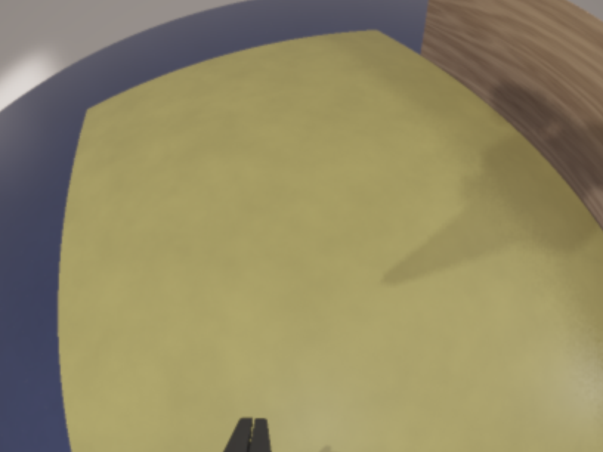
What is the distance between the surface at (572, 362) and the surface at (319, 291), measured point to point?
A. 95.7 centimetres B. 198.5 centimetres C. 46.2 centimetres D. 22.3 centimetres
=> D
I want to know how far the surface at (599, 362) is from the surface at (251, 50).
A. 28.6 centimetres B. 13.2 centimetres C. 62.0 centimetres
=> C
How far into the scene is the surface at (251, 50), counting from the camera?
A. 48.2 centimetres B. 171.4 centimetres C. 90.9 centimetres
=> A
